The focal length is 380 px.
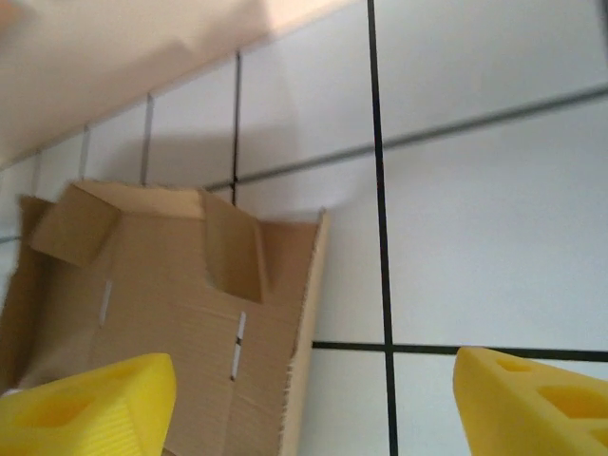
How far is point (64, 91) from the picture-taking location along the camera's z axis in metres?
0.315

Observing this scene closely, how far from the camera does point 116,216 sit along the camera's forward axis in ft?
1.002

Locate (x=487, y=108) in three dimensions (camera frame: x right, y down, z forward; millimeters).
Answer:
(83, -56, 169)

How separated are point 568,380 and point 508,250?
0.304 feet

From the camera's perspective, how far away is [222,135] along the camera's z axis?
26.1 cm

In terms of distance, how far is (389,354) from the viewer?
173 millimetres

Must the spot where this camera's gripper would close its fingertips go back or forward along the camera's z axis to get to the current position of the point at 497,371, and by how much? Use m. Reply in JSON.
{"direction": "back", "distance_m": 0.018}

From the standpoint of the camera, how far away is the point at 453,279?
0.537 feet

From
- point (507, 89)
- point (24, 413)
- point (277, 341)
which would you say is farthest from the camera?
point (277, 341)

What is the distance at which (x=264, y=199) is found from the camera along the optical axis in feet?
0.755

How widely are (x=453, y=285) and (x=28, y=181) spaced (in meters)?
0.468

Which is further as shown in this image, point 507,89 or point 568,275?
point 507,89

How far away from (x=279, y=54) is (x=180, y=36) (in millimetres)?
71

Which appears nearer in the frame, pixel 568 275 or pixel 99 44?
pixel 568 275

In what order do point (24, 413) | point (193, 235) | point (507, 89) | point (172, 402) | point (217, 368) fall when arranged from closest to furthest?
point (24, 413), point (172, 402), point (507, 89), point (217, 368), point (193, 235)

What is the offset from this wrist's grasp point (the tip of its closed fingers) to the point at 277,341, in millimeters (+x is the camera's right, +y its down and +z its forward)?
(-16, 26, 113)

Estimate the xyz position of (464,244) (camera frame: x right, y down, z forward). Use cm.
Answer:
(7.0, 0.6, 16.4)

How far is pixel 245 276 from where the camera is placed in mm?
199

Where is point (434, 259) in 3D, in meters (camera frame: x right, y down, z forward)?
(0.059, 0.013, 0.170)

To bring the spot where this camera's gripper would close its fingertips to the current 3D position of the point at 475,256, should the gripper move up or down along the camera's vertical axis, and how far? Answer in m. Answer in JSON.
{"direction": "up", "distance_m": 0.024}

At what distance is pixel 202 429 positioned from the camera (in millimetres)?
224

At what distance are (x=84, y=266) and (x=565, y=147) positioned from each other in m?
0.335

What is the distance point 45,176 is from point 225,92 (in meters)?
0.267

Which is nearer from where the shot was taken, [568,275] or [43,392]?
[43,392]

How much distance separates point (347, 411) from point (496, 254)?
100 millimetres

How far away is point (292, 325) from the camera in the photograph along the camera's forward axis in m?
0.203

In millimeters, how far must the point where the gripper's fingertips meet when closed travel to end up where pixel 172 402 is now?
36
